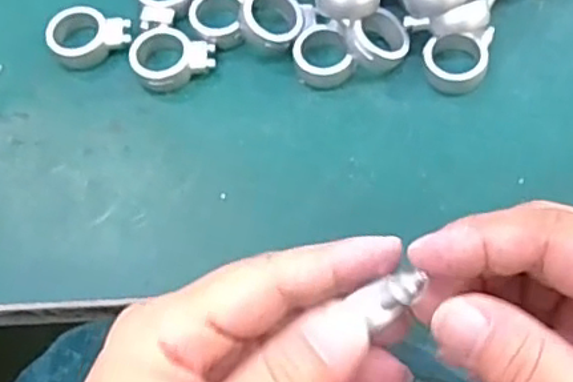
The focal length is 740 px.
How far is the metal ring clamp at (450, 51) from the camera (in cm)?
30.3
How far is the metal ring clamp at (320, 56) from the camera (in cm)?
30.7
